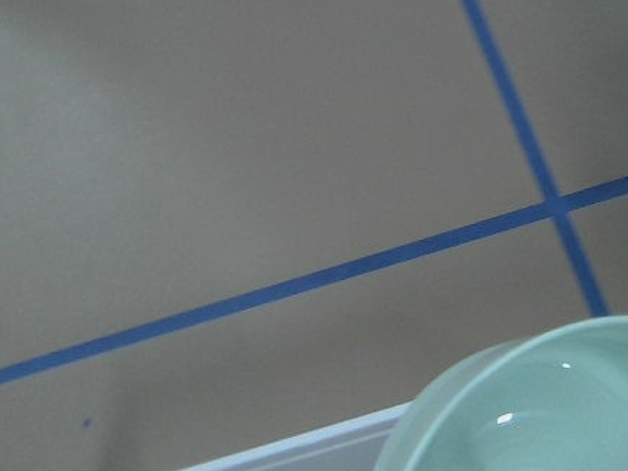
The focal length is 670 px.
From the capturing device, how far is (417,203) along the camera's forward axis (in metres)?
0.406

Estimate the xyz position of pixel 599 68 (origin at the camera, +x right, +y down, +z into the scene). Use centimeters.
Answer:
(17.3, -10.1, 39.9)

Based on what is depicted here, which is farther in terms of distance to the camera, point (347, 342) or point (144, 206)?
point (144, 206)

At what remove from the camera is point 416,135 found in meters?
0.414

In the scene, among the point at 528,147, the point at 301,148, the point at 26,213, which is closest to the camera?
the point at 528,147

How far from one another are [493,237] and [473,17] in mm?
142

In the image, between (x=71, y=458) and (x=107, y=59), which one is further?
(x=107, y=59)

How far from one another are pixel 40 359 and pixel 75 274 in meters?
0.058

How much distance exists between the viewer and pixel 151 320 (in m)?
0.427

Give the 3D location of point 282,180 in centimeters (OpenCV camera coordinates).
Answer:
(-2.0, -3.5, 42.6)

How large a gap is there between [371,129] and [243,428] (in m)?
0.199

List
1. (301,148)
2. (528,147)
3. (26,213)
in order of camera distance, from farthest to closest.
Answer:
(26,213) → (301,148) → (528,147)

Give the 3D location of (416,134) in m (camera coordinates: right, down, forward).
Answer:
(0.064, -0.063, 0.414)

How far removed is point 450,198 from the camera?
0.403m

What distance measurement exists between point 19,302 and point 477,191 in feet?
1.003

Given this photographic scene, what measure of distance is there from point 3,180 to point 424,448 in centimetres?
39.2

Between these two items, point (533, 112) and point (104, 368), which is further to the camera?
point (104, 368)

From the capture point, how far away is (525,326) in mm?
382

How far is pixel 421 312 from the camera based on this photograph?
1.294ft

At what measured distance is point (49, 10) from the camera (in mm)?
483

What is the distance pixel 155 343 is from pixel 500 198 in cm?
23.1

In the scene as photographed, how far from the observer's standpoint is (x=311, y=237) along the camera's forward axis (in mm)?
416

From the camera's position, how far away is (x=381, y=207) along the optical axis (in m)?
0.410
